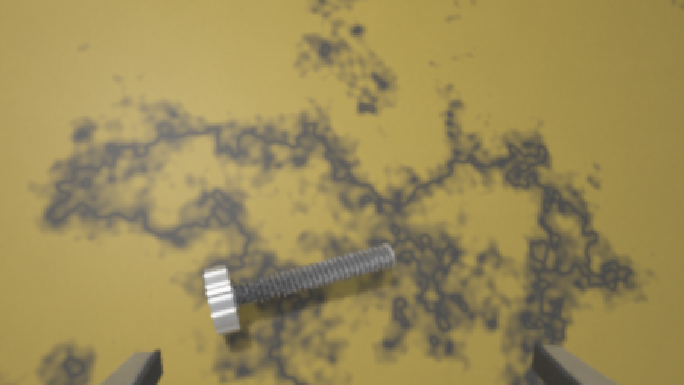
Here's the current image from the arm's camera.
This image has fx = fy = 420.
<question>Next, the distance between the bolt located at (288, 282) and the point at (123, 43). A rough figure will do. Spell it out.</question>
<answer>Four inches</answer>
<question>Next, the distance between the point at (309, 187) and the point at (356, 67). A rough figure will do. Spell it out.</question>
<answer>Two inches</answer>
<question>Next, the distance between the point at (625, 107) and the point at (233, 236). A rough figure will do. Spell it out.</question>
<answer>Seven inches</answer>
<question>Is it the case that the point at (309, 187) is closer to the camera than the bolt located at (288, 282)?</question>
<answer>Nope</answer>
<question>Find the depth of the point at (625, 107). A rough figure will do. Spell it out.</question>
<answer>Seven inches</answer>
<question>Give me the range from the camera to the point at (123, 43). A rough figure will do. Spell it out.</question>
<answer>Six inches</answer>
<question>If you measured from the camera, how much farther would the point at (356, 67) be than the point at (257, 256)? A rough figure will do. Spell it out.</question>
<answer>One inch</answer>
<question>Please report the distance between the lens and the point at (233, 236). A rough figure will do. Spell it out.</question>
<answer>Five inches</answer>
